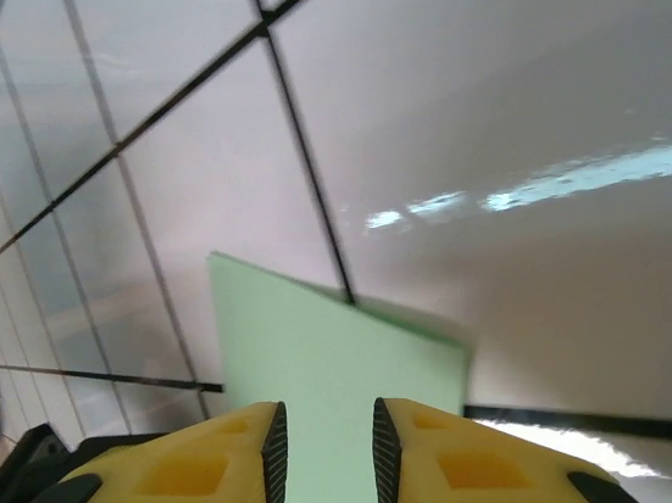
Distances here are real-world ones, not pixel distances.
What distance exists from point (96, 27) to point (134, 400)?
0.586ft

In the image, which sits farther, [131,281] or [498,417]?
[131,281]

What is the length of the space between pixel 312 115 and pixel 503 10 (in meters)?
0.048

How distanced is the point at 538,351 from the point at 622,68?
5.1 cm

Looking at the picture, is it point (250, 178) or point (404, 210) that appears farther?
point (250, 178)

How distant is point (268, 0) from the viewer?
11.3 centimetres

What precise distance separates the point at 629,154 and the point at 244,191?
97 millimetres

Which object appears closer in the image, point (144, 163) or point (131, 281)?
point (144, 163)

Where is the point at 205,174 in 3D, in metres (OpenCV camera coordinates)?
(-0.041, -0.024, 0.150)

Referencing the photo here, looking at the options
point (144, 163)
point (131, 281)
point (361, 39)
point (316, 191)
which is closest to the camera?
point (361, 39)

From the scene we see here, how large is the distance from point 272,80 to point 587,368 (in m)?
0.094

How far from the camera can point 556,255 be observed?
8.5 centimetres

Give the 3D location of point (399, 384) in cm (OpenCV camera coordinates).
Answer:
(1.5, 3.3, 11.9)

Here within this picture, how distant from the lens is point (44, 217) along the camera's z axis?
10.66 inches

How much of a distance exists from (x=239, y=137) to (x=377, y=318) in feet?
0.207

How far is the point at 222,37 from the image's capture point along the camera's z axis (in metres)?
0.128

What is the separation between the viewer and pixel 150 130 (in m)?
0.165

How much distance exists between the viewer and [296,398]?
0.489ft

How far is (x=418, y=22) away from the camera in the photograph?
9.0 cm

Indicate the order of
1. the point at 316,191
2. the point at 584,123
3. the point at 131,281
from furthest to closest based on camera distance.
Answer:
the point at 131,281 → the point at 316,191 → the point at 584,123

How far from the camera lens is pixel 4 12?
0.750ft

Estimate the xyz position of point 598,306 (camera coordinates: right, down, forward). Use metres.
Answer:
(0.045, 0.009, 0.083)

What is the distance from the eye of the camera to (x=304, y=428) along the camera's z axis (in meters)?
0.151
